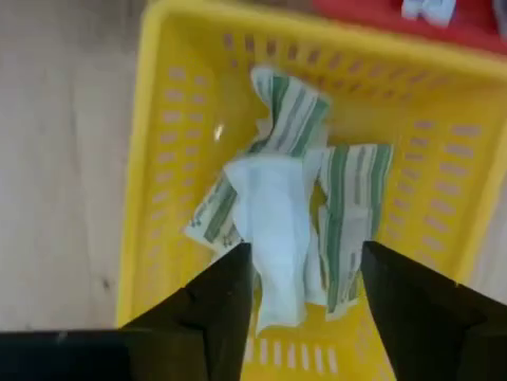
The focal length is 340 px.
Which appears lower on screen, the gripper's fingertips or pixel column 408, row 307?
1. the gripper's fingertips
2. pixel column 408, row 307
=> 2. pixel column 408, row 307
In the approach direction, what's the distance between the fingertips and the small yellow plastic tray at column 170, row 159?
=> 18 mm
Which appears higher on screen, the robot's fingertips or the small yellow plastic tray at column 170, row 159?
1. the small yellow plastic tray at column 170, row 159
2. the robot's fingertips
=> 1. the small yellow plastic tray at column 170, row 159
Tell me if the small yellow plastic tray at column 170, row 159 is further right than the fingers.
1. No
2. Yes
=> 1. No
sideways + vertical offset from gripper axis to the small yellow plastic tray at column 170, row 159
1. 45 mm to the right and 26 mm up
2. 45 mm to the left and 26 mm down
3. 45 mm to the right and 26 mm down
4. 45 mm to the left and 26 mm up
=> 4. 45 mm to the left and 26 mm up
